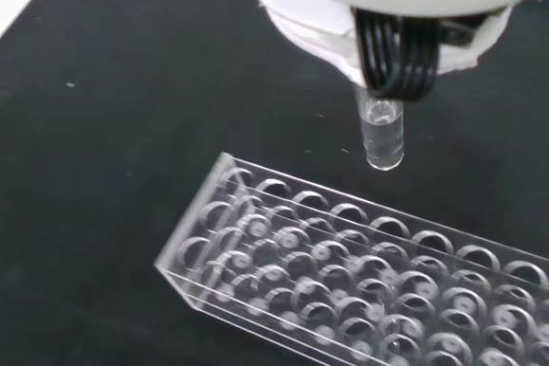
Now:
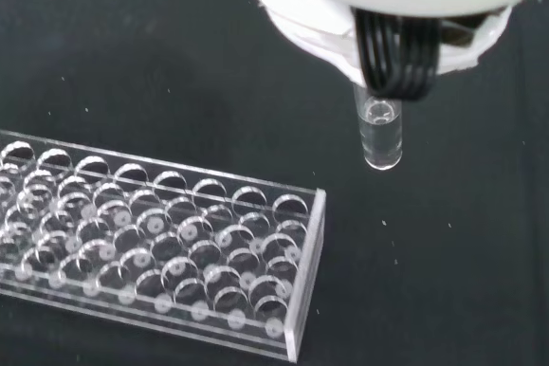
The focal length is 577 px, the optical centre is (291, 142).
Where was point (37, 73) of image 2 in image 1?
[300, 103]
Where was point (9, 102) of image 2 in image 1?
[275, 132]
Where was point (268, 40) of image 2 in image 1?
out of view
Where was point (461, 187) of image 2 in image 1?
out of view
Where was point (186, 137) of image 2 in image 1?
[459, 187]
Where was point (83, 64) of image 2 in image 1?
[346, 97]
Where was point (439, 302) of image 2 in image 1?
out of view
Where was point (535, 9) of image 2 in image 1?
out of view
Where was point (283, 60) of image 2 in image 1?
out of view
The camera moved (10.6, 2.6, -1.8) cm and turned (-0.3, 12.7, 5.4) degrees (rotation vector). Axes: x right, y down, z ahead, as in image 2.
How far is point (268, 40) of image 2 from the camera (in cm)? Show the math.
Match in image 1: out of view, so can't triangulate
Estimated depth: about 48.6 cm
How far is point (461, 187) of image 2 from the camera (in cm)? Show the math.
Match in image 1: out of view, so can't triangulate
Estimated depth: about 41.1 cm
